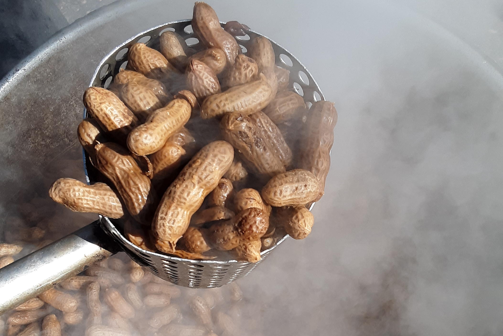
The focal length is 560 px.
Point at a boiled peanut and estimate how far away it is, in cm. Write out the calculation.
Position in the image: (190, 192)
Opposite edges: (156, 245), (224, 142)
Apparent span = √((224 - 156)² + (245 - 142)²) = 123 px
True span ≈ 6.7 cm
Depth = focal length × true span / apparent span = 560 × 6.7 / 123 = 30.5 cm
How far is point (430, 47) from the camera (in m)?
0.42
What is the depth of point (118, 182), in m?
0.31
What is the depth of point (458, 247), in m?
0.44
